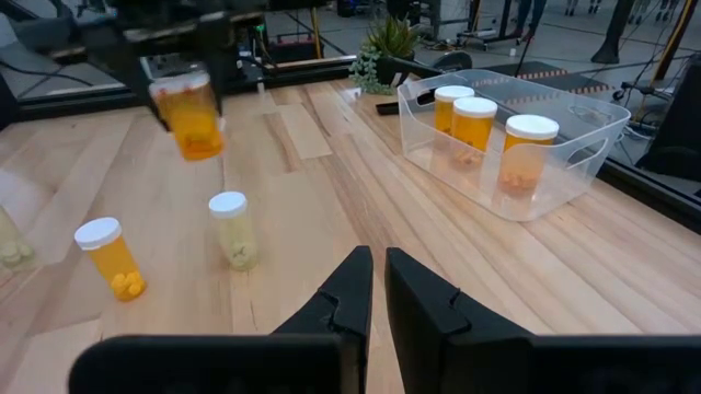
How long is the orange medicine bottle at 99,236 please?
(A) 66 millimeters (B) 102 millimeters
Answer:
(A) 66 millimeters
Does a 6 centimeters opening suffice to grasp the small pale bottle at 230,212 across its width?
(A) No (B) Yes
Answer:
(B) Yes
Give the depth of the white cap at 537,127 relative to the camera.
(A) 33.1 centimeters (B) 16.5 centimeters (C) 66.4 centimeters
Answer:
(A) 33.1 centimeters
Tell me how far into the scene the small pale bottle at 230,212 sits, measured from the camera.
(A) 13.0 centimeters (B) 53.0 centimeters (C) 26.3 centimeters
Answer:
(C) 26.3 centimeters
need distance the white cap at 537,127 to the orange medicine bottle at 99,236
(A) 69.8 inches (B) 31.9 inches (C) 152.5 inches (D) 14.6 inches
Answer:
(D) 14.6 inches
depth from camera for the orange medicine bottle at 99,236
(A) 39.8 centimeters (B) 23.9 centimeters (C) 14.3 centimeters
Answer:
(B) 23.9 centimeters
